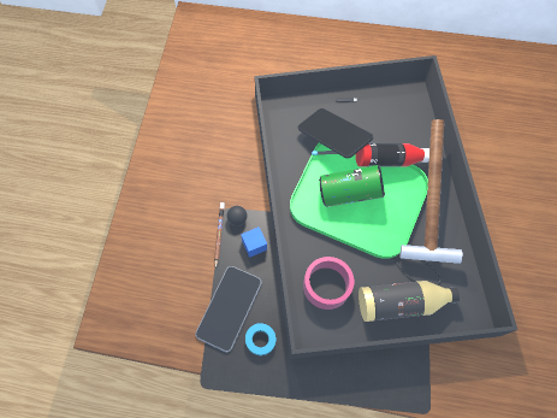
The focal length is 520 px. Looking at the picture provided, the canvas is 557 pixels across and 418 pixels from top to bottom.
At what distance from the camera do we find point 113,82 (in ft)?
7.75

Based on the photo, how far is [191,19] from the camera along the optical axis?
1.30m

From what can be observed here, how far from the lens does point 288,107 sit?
119.9 cm

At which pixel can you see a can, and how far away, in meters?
[351, 186], 1.032 meters

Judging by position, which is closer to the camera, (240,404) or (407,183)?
(407,183)

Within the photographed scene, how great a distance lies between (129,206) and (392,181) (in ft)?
1.86

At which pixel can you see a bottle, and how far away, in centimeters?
[404, 300], 96.7 centimeters

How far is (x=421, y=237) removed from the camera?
3.554ft

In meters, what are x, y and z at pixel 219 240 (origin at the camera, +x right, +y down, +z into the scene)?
(-0.123, 0.065, 1.064)

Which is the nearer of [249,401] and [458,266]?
[458,266]

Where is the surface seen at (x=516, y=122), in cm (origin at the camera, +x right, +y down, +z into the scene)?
(52.5, -19.1, 119.9)

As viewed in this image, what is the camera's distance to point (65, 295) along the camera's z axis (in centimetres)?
196.9

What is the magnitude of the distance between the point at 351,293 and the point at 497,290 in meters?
0.26

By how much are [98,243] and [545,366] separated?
1.63 metres

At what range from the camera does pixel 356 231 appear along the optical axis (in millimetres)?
1077

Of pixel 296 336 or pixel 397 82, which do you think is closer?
pixel 296 336

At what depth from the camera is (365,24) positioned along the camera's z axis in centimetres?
129.9

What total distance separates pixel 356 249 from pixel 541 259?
0.36 metres

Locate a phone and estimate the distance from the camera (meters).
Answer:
[336,133], 1.096 meters

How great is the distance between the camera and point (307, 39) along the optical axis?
4.200 feet
